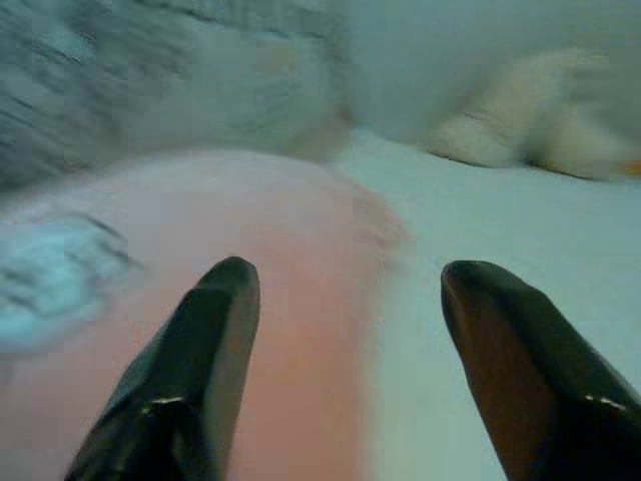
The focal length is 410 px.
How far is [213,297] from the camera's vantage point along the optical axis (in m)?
0.077

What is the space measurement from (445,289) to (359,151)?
82.6 centimetres

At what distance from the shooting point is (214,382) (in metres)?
0.064

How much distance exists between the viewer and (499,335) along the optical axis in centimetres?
7.5

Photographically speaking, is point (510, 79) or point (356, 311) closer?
point (356, 311)

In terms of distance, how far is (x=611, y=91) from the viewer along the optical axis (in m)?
0.921

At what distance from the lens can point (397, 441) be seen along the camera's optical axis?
0.244 meters

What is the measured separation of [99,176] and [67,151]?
27 millimetres

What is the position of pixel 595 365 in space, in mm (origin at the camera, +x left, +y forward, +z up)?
(-43, 62, -20)

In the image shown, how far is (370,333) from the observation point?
0.331m

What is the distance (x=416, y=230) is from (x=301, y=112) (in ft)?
1.236

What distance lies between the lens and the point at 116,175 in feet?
1.025

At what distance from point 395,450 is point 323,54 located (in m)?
0.803

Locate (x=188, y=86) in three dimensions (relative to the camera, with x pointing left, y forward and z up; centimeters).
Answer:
(12.8, 40.7, 15.0)

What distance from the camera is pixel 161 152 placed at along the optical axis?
36.5cm

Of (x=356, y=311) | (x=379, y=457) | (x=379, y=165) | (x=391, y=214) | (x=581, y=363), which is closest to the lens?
(x=581, y=363)

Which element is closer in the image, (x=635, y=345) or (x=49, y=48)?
(x=49, y=48)

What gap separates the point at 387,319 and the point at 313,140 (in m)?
0.572

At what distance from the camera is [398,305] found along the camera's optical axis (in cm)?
37.3

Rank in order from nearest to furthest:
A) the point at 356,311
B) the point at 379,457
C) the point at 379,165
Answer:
the point at 379,457, the point at 356,311, the point at 379,165

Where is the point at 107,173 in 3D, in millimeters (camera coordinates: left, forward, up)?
(156, 305, 47)

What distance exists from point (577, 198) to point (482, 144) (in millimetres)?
232

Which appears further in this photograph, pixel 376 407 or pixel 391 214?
pixel 391 214
